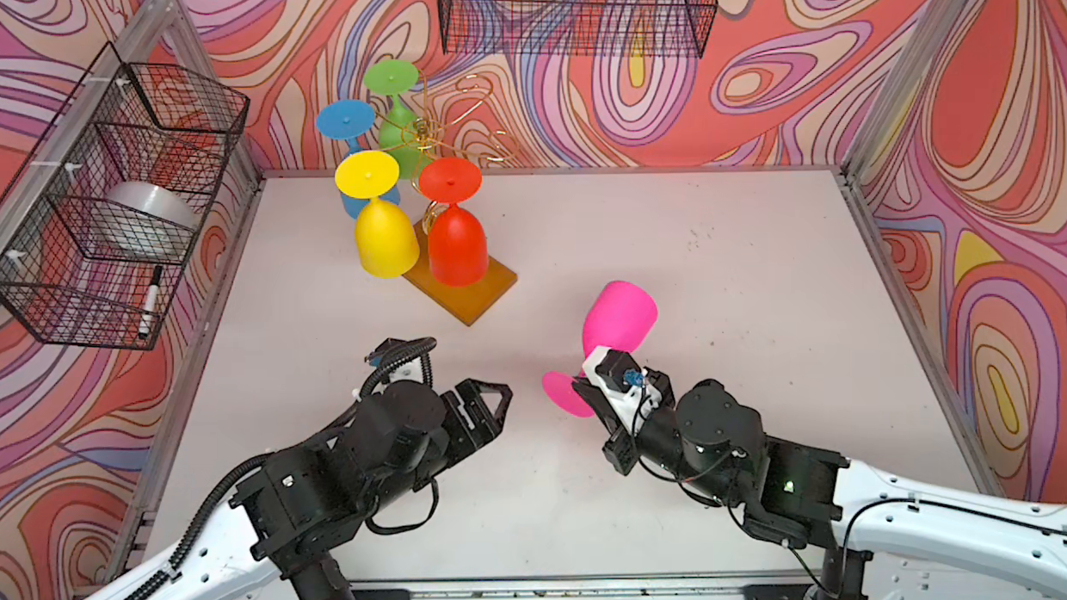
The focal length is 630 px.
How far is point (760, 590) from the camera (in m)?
0.77
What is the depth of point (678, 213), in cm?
118.4
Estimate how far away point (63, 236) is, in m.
0.72
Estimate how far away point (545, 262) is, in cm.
110.2
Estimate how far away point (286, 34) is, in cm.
105.4
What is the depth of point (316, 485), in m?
0.51
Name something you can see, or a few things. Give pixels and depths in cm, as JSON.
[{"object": "red plastic wine glass", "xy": [458, 251], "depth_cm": 85.1}, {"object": "green plastic wine glass", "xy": [399, 133], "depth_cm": 83.8}, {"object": "wooden rack base board", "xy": [470, 302], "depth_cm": 102.7}, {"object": "gold wire glass rack", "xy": [424, 139], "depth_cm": 83.8}, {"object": "blue plastic wine glass", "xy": [348, 120], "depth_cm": 82.4}, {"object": "yellow plastic wine glass", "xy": [387, 243], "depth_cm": 82.8}]
